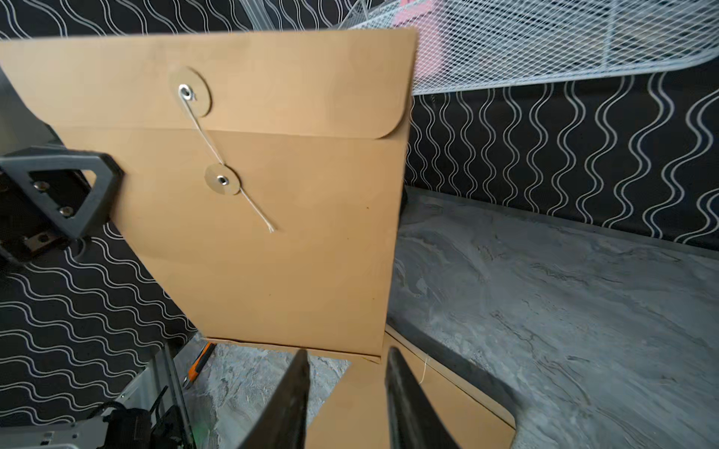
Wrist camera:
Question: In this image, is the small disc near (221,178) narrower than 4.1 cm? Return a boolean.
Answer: true

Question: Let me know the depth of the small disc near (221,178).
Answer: Depth: 16.5 cm.

